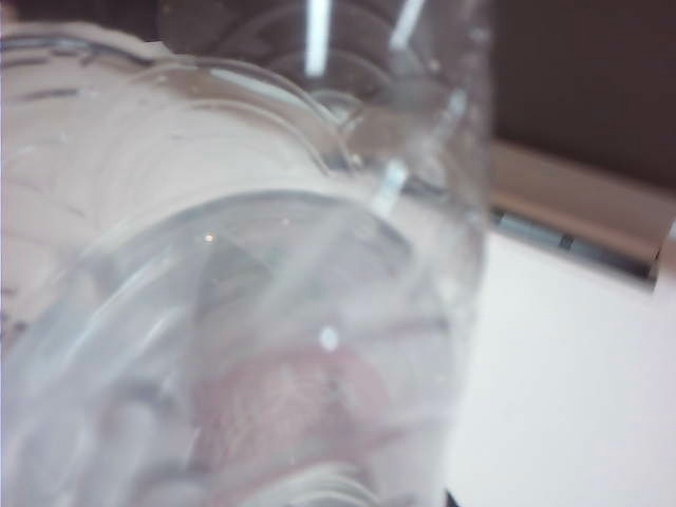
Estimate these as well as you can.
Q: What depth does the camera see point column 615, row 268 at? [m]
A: That's 0.446 metres.
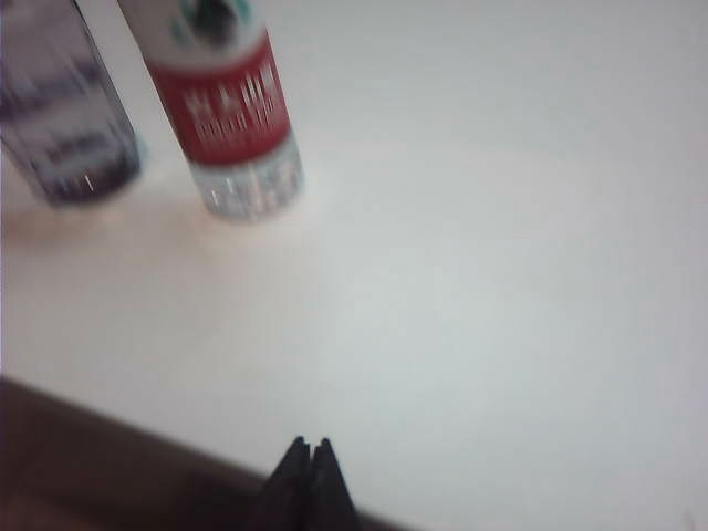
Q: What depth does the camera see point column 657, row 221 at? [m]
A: That's 0.255 metres.
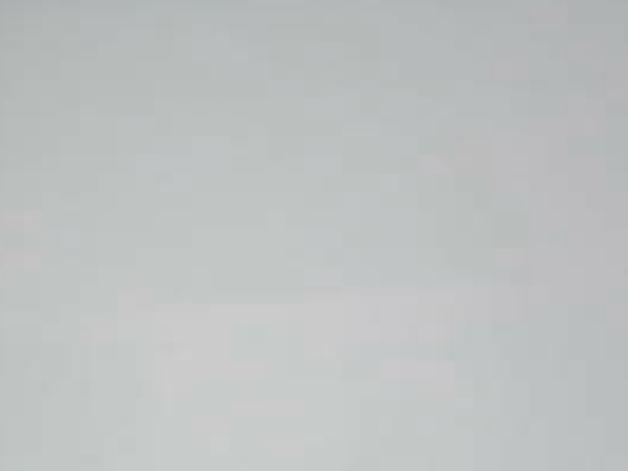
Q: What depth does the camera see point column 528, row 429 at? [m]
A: That's 0.282 metres.
